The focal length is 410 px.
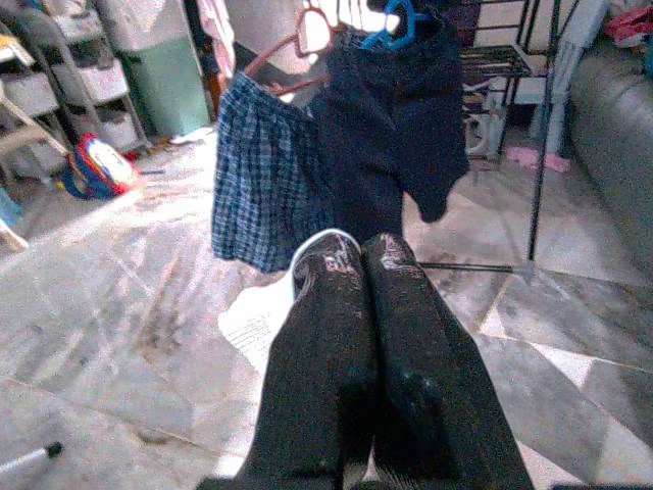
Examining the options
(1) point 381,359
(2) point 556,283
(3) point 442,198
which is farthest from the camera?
(2) point 556,283

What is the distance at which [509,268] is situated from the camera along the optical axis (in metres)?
1.18

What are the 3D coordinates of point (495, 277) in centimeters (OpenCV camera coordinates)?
(48.1, 10.0, 117.5)

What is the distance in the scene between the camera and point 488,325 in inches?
40.97

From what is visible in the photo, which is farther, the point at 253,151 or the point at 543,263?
the point at 543,263

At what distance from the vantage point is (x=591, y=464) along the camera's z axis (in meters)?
0.76

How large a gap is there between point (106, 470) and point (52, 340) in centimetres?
48.9

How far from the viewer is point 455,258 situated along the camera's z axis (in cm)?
125.5

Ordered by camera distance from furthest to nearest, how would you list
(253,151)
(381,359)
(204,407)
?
(204,407)
(253,151)
(381,359)

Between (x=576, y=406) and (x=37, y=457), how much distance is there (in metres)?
1.11

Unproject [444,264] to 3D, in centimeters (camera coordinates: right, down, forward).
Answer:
(34.9, 6.7, 122.0)

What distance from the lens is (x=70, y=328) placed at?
3.926ft

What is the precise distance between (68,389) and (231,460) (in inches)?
19.11

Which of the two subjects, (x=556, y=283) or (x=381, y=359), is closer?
(x=381, y=359)

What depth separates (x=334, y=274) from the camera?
0.07 metres

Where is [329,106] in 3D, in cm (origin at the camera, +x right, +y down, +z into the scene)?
(0.4, -18.4, 56.3)

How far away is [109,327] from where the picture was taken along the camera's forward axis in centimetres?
118.2

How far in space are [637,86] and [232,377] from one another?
4.504 ft

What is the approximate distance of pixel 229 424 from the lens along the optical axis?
2.962ft

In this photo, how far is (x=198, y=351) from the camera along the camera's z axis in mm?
1072

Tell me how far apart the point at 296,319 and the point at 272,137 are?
0.55m

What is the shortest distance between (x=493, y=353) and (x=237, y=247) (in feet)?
2.16
